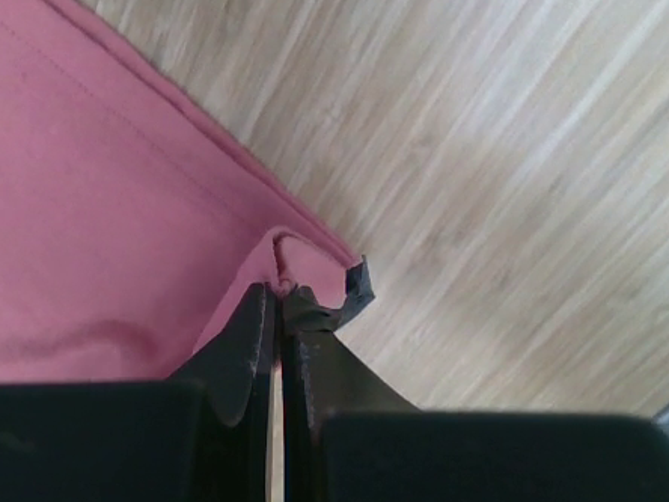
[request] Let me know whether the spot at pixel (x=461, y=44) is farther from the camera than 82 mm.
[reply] Yes
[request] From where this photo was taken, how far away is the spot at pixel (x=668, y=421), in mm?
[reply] Approximately 238 mm
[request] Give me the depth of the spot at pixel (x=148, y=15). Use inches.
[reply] Approximately 7 in
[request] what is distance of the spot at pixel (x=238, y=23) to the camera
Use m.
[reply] Approximately 0.17 m
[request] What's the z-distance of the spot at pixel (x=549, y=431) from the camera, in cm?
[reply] Approximately 3 cm
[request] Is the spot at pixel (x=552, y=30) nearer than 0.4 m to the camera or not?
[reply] Yes
